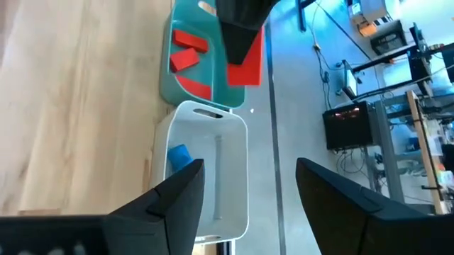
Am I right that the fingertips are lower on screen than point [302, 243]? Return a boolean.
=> false
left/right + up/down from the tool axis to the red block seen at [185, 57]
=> left: 0.099m, up: 0.028m
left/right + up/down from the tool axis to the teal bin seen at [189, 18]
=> left: 0.095m, up: 0.099m
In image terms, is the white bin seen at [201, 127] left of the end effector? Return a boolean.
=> true
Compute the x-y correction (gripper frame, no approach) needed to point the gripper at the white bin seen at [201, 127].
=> left: 0.069m, down: 0.095m
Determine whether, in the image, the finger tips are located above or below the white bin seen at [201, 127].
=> below
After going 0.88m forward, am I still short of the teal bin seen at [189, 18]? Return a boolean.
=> false
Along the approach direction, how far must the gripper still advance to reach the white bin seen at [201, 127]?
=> about 0.312m
